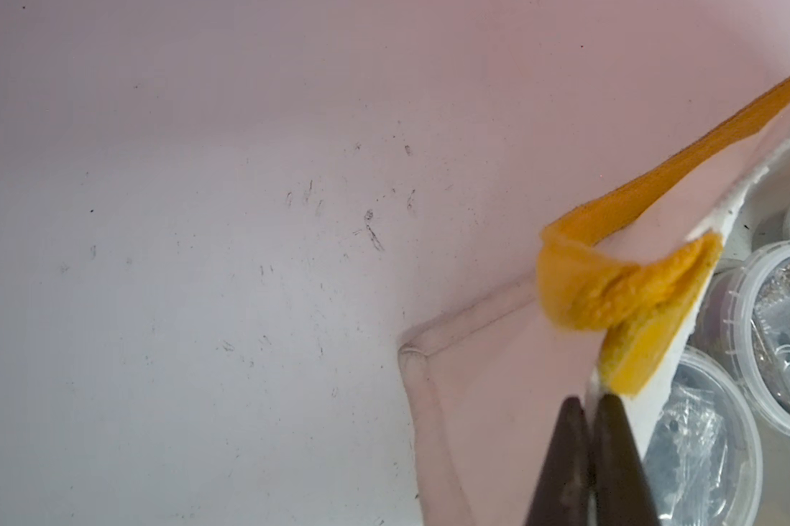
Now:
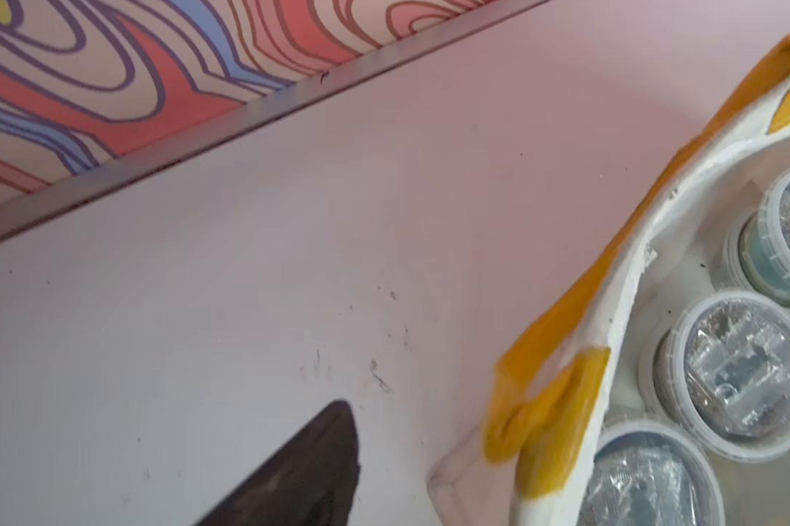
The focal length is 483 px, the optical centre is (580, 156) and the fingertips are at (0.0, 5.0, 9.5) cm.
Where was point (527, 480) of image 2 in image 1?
[610, 367]
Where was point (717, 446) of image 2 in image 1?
[766, 410]
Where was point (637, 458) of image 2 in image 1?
[674, 393]
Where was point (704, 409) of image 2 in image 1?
[760, 365]
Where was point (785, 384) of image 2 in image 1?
out of view
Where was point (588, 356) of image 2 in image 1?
[714, 241]
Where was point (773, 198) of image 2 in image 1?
out of view
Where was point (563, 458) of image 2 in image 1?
[650, 356]
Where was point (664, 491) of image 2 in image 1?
[695, 440]
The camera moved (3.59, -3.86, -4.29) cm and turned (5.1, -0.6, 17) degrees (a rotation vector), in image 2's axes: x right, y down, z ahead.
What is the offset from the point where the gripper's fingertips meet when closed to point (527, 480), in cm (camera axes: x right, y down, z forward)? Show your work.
Match in image 1: (610, 367)
Lens distortion: small
Corrected for the turn = (610, 367) rotated by (-5.1, 0.6, -17) degrees = (686, 400)
Disparity in x = 686 - 527 = 159 px
Pixels from centre = 686 - 580 = 106 px
Depth = (focal length · move right - pixels from centre · move ahead) / disparity = (483 · 3.59 - 106 · (-4.29)) / 159 = (1733.97 - (-454.74)) / 159 = 2188.71 / 159 = 13.8 cm
Right of the camera ≈ -1.5 cm
Down from the camera ≈ 8.7 cm
Offset = (right, down, depth) - fingertips = (-1.5, 8.7, 13.8) - (0.0, 5.0, 9.5) = (-1.5, 3.7, 4.3) cm
If I closed now, would that point be between the fingertips? no
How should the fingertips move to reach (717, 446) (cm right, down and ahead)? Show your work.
Match in image 1: (766, 410)
Lens distortion: small
Corrected for the turn = (766, 410) rotated by (-5.1, 0.6, -17) degrees = (857, 397)
Disparity in x = 857 - 717 = 140 px
Pixels from centre = 857 - 580 = 277 px
Depth = (focal length · move right - pixels from centre · move ahead) / disparity = (483 · 3.59 - 277 · (-4.29)) / 140 = (1733.97 - (-1188.33)) / 140 = 2922.3 / 140 = 20.9 cm
Right of the camera ≈ 5.9 cm
Down from the camera ≈ 11.8 cm
Offset = (right, down, depth) - fingertips = (5.9, 11.8, 20.9) - (0.0, 5.0, 9.5) = (5.9, 6.8, 11.4) cm
If I closed now, would that point be between the fingertips? no
